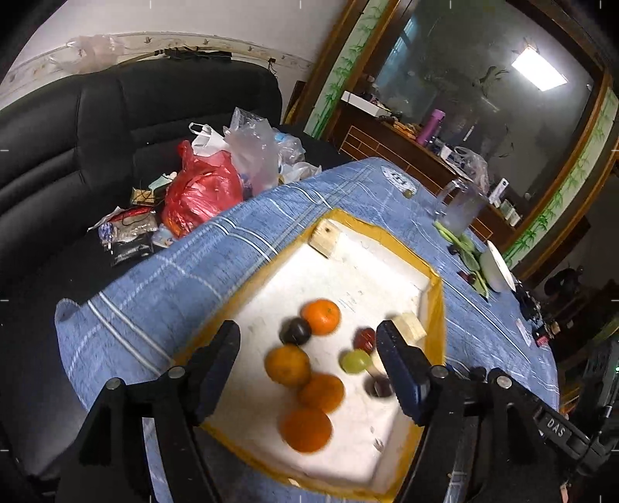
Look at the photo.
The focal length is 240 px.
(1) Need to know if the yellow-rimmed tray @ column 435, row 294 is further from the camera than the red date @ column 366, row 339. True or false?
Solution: true
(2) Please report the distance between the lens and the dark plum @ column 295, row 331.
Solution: 0.186 m
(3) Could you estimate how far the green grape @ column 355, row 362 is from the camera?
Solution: 0.192 m
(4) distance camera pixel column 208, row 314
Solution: 0.174 m
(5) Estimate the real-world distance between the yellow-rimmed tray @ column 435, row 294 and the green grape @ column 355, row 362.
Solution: 0.166 m
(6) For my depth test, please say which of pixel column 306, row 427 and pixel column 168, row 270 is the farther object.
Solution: pixel column 168, row 270
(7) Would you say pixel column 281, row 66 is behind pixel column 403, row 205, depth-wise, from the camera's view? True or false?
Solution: true
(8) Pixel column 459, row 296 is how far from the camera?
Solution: 0.361 m
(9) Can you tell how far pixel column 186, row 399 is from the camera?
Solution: 0.061 m
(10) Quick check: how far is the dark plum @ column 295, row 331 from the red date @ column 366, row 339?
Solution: 0.075 m
